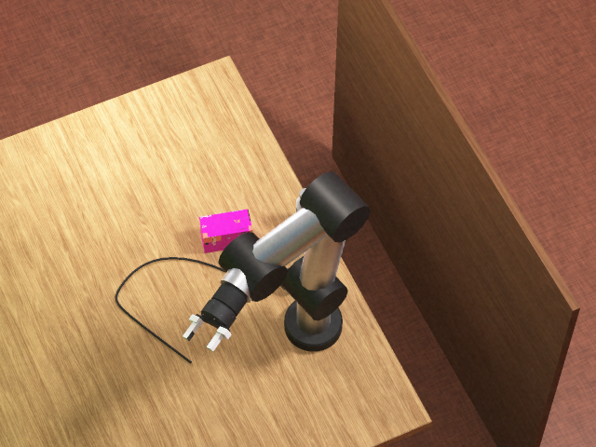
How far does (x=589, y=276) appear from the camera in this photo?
5266 mm

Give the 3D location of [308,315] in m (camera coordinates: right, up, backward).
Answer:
(0.025, -0.214, -4.248)

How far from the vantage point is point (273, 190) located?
15.016ft

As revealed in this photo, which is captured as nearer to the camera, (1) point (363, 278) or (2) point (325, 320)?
(2) point (325, 320)

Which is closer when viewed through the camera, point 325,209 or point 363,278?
point 325,209

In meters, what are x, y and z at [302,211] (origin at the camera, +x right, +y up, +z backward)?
(0.009, 0.025, -3.974)

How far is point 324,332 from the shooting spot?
4329 mm

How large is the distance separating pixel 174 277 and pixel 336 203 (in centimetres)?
67.5

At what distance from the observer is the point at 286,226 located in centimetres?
398.3

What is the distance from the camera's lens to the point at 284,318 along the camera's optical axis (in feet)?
14.284

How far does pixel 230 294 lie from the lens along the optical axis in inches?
157.40

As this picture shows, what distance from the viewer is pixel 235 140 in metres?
4.655

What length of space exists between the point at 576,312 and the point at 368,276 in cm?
126.0

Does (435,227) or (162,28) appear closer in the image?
(435,227)

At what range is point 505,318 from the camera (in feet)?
14.814

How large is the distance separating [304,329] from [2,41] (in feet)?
6.081

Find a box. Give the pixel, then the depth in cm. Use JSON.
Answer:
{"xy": [223, 229], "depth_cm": 443.0}

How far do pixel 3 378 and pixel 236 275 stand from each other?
0.679 m
